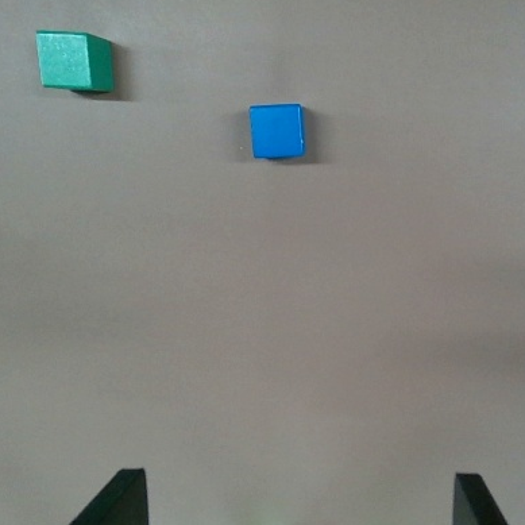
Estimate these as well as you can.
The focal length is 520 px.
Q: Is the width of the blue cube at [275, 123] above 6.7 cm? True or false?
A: false
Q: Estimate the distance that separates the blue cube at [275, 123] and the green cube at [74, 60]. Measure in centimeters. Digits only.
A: 19.9
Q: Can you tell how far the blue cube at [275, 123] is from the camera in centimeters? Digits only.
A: 49.7
